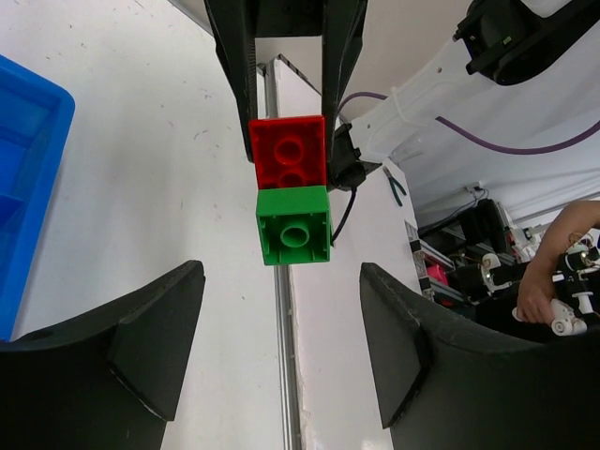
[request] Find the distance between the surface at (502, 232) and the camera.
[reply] 2111 mm
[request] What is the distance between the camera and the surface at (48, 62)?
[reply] 373 mm
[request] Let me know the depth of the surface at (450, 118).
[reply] 1086 mm
